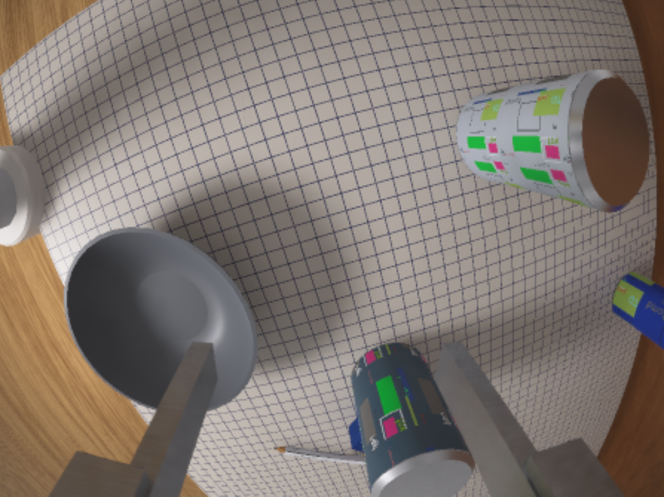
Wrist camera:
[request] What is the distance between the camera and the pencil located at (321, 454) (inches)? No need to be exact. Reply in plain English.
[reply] 12 inches.
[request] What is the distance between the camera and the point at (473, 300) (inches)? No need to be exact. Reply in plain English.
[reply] 10 inches.
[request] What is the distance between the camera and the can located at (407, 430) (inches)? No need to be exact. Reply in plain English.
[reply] 7 inches.
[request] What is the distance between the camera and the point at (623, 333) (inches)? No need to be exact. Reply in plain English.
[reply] 12 inches.
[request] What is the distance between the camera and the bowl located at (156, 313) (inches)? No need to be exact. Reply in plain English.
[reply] 9 inches.
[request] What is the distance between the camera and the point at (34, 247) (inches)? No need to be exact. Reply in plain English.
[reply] 31 inches.
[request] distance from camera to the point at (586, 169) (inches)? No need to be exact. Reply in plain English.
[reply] It's 4 inches away.
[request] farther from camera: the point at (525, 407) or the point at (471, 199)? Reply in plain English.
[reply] The point at (525, 407) is further away.
